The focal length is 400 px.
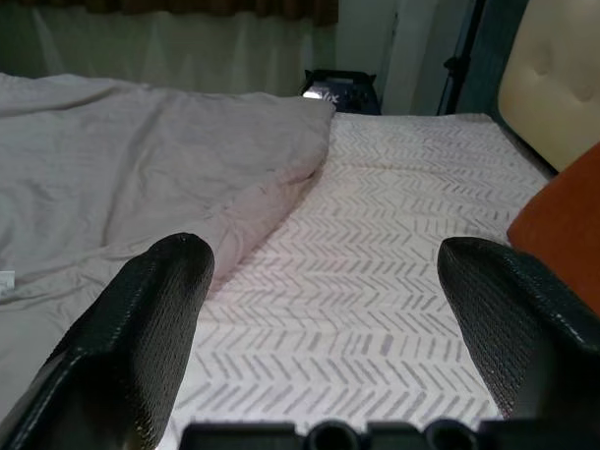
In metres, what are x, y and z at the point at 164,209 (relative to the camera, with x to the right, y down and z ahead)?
(-0.216, -0.024, 0.633)

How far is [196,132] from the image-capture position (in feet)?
2.877

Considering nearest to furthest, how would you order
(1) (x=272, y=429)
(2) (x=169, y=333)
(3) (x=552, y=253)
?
(1) (x=272, y=429) → (2) (x=169, y=333) → (3) (x=552, y=253)

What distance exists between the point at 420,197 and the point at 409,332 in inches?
12.78

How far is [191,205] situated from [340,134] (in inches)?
17.60

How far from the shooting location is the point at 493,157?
86.8cm

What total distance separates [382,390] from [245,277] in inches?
8.96

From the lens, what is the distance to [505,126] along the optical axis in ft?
3.305

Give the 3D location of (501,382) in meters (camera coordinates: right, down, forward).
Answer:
(0.039, 0.031, 0.077)

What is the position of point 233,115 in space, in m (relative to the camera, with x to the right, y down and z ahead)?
(-0.160, -0.263, 0.956)

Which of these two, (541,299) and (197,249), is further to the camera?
(197,249)

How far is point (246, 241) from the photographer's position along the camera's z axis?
1.863 feet

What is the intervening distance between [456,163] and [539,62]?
10.97 inches

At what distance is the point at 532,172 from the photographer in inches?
32.29

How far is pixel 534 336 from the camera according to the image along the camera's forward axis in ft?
0.219

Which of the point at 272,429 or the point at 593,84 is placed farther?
the point at 593,84

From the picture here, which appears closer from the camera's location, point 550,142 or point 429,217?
point 429,217

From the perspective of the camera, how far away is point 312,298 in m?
0.512

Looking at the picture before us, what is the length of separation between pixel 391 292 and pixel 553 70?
0.621 m

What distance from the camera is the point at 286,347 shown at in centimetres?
44.7

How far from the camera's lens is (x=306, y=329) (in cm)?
46.8

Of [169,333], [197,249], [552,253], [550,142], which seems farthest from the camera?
[550,142]

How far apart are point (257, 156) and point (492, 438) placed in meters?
0.762
